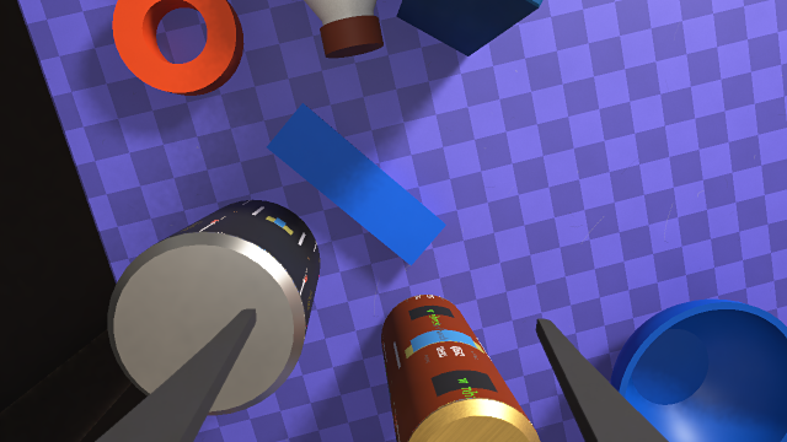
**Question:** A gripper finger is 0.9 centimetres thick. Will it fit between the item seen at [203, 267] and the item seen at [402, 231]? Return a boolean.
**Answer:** true

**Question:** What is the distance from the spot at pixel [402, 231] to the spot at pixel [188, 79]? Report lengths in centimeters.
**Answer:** 13.9

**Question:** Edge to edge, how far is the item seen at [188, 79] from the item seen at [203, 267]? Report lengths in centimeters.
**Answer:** 6.2

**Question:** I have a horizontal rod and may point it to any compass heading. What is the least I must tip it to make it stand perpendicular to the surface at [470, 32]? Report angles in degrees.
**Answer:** 0

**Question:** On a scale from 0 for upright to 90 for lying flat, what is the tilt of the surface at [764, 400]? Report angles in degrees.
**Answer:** 28

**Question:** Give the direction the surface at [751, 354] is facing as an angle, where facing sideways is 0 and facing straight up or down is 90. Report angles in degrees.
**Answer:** 39

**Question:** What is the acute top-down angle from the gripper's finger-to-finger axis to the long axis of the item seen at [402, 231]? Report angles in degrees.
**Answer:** 39

